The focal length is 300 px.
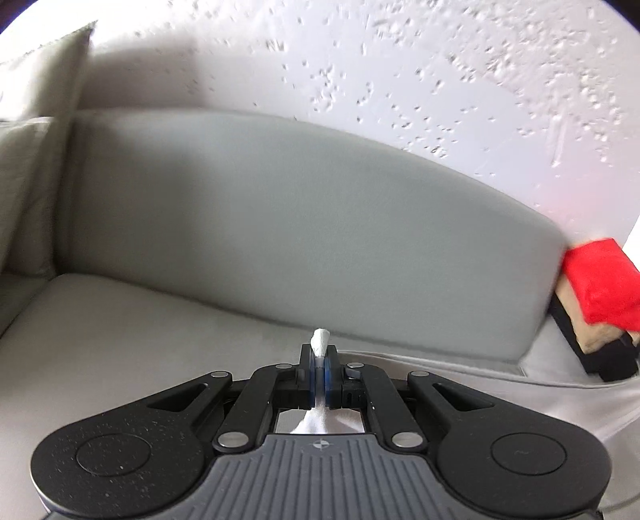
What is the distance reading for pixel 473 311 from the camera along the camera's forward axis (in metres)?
0.45

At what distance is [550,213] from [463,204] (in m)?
0.20

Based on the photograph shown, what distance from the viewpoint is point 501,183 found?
413mm

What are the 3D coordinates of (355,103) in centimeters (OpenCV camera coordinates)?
(5.1, -27.8, 40.5)

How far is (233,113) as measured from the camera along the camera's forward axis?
1.274ft

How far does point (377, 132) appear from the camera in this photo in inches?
16.57

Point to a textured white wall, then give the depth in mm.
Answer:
(400, 60), 343 mm

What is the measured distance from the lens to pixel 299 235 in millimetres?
425

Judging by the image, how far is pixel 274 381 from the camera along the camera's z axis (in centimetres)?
9.5

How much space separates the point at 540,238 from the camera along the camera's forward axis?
428 mm

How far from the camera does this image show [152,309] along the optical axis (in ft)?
1.14

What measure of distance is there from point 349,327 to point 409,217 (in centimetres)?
18.1

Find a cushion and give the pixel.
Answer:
[36, 132]

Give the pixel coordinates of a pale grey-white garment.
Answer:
(533, 399)

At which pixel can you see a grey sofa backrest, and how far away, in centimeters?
[300,224], 42.2 centimeters

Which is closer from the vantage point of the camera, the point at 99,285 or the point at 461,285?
the point at 99,285

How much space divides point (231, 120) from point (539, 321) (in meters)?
0.64

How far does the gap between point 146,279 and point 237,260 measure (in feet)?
0.48

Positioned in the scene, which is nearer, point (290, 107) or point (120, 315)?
point (120, 315)

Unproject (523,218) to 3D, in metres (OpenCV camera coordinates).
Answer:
(0.345, -0.109, 0.419)

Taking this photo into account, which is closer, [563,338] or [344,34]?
[344,34]
